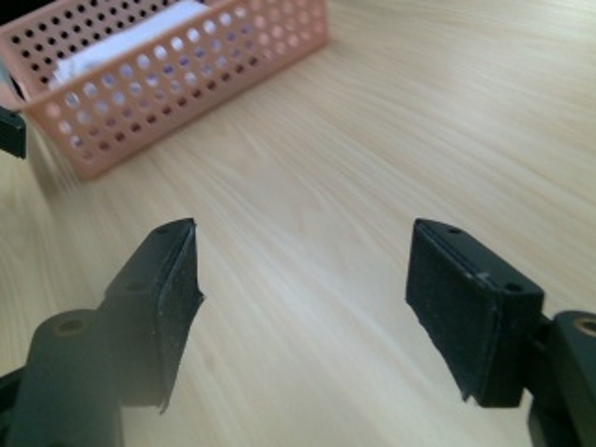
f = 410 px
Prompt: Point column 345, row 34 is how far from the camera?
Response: Roughly 16 in.

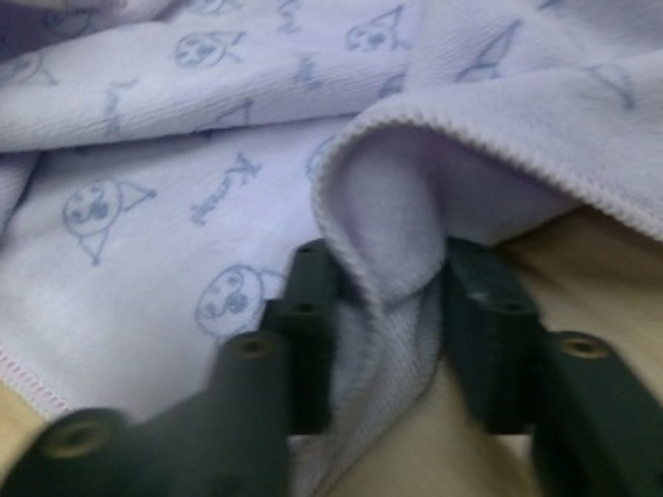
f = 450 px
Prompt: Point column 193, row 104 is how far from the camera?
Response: Roughly 6 in.

